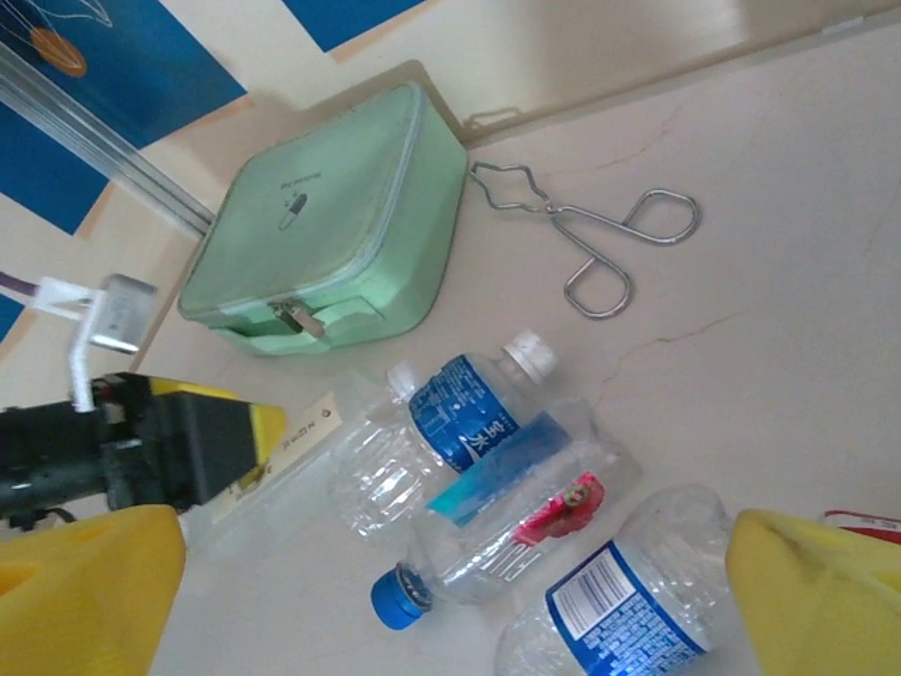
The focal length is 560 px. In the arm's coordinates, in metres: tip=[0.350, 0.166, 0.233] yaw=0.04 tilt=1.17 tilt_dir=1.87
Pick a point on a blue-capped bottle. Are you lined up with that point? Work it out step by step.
Blue-capped bottle: at (507, 514)
Spot straight below the gripper: (684, 651)
Offset right in the picture: about -0.070 m
Offset up in the picture: about 0.065 m
Picture right, in the arm's axes = (cos(yaw), sin(yaw)) = (cos(0.04), sin(0.04)) = (0.999, 0.040)
Picture up, in the arm's axes = (-sin(yaw), cos(yaw)) = (-0.040, 0.999)
Move = offset right * picture right + offset up * picture up = -0.070 * (0.999, 0.040) + 0.065 * (-0.040, 0.999) = (-0.073, 0.062) m
New position = tip + move = (0.350, 0.166) + (-0.073, 0.062) = (0.277, 0.228) m
Length of the move = sqrt((-0.073)^2 + 0.062^2) = 0.096 m
Lined up (within 0.02 m)? 0.096 >= 0.02, so no
